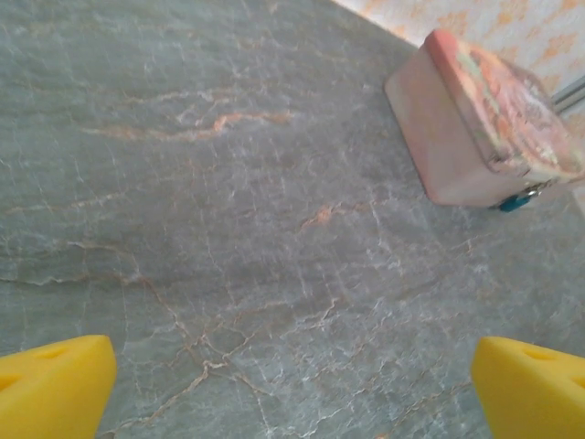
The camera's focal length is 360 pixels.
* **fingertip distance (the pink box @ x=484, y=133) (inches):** 12.9
